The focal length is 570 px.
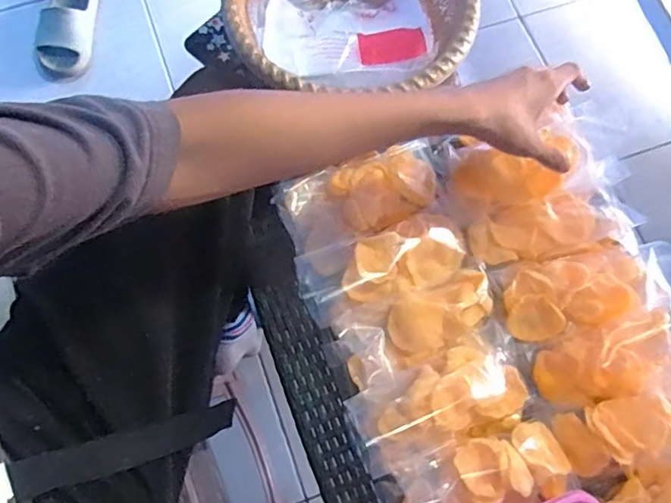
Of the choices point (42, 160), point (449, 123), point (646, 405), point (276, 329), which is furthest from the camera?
point (276, 329)

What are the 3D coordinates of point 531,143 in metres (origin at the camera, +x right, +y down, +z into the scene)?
(0.178, -0.098, 0.513)

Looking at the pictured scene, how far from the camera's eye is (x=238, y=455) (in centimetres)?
105.3

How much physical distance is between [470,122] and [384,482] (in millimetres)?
364

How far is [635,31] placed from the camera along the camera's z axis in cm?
137.3

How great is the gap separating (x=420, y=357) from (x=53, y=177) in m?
0.400

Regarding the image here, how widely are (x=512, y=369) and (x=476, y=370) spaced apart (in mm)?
49

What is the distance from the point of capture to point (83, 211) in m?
0.312

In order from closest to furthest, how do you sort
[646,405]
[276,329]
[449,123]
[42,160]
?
[42,160], [449,123], [646,405], [276,329]

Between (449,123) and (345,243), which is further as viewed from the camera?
(345,243)

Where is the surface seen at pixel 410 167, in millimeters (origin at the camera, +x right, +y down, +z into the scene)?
(87, -98, 658)

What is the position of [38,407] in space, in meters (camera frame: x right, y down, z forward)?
(-0.246, 0.129, 0.468)

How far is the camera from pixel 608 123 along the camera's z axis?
1.247 m

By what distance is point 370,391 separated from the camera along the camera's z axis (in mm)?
567

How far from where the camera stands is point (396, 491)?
1.875 ft

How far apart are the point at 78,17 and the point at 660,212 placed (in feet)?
4.348

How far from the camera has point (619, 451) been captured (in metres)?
0.549

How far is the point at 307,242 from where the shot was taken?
645 millimetres

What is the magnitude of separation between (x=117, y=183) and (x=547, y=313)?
47.0 cm

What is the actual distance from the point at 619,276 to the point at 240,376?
2.178ft

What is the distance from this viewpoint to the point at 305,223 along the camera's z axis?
2.123ft

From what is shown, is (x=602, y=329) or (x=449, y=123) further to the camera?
(x=602, y=329)

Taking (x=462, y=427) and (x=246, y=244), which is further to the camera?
(x=246, y=244)
